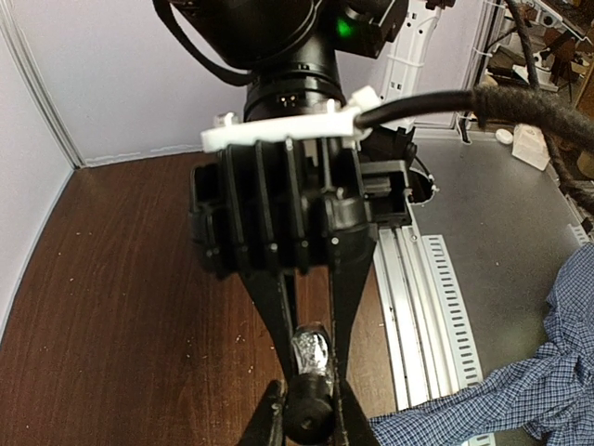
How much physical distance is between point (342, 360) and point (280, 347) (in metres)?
0.028

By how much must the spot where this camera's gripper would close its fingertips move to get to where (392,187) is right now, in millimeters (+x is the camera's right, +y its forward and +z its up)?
(37, 39, 73)

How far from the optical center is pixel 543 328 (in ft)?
1.251

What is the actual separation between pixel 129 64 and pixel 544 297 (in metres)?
0.913

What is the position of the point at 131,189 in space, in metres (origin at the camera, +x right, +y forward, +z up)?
(-0.375, 0.601, 0.094)

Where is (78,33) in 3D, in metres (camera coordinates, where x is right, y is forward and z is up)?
(-0.479, 0.448, 0.419)

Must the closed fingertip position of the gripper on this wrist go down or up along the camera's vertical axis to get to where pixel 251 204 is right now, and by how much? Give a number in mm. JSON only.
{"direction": "up", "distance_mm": 58}

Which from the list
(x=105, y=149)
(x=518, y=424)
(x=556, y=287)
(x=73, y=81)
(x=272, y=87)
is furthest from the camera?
(x=105, y=149)

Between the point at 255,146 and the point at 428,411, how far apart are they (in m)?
0.387

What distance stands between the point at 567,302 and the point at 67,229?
94.5 cm

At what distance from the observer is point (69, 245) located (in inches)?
20.26

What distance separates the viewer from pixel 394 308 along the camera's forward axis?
427 millimetres

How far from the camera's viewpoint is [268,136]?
64 mm

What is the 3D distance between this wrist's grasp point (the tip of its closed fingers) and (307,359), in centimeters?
3.8

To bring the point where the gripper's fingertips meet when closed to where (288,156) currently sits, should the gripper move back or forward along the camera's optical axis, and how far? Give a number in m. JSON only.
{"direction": "back", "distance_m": 0.035}

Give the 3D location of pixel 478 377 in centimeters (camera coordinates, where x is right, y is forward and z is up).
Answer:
(23.7, 35.2, -19.8)

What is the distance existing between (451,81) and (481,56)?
9.5 centimetres

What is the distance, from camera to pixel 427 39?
0.346 m

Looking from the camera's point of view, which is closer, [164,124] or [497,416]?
[497,416]

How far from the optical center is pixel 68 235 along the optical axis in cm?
53.2

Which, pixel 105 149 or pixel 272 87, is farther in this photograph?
pixel 105 149

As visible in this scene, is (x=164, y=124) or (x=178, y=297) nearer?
(x=178, y=297)

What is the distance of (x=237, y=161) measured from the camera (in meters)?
0.061

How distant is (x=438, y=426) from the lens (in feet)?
0.941

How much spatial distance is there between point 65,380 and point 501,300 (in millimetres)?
701

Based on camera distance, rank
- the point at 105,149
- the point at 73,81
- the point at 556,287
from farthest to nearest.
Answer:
the point at 105,149 → the point at 73,81 → the point at 556,287

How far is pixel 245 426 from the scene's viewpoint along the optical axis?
1.104ft
